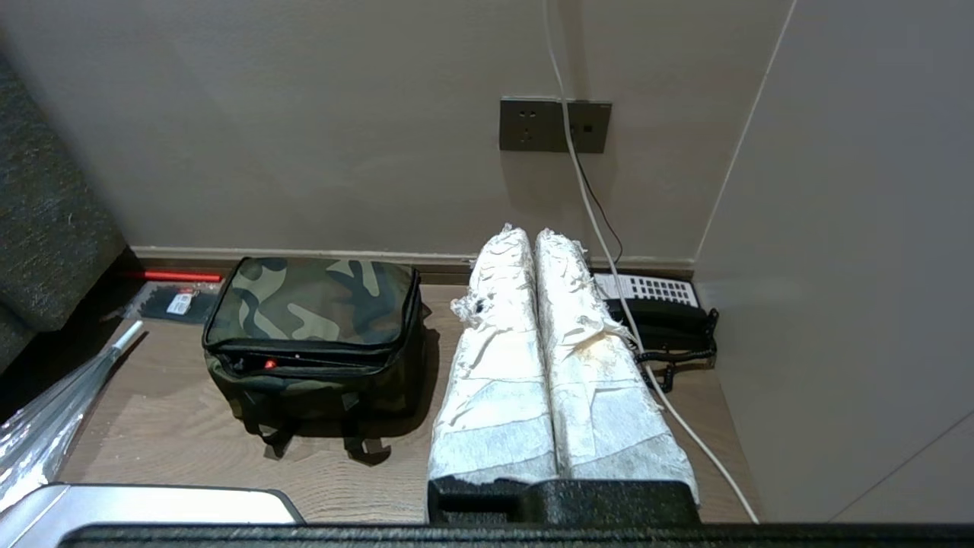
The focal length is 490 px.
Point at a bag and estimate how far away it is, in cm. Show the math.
Position in the image: (313, 332)
Endpoints: (310, 420), (317, 259)
Span in pixels = sqrt((317 - 310)**2 + (420 - 259)**2) = 161 px
True span ~ 26.2 cm
Distance = focal length * true span / span in pixels = 490 * 26.2 / 161 = 79.7 cm
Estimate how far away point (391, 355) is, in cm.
72.1
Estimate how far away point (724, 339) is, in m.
0.86
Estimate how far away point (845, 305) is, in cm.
55.6
